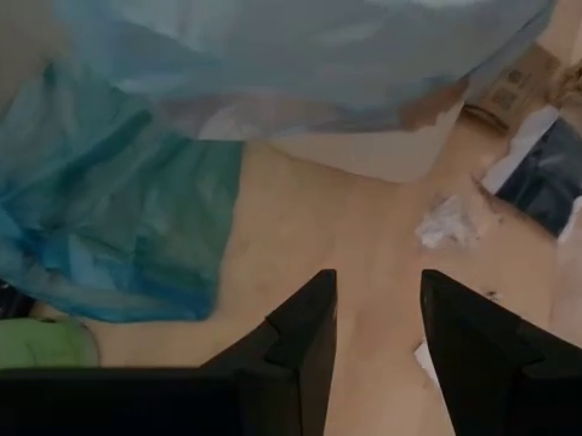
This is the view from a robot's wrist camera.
**Question:** Distance of the trash at (97, 212) from the gripper fingertips? Answer in a sentence.
**Answer:** Distance from the claw tips to the trash at (97, 212) is estimated at 0.299 m.

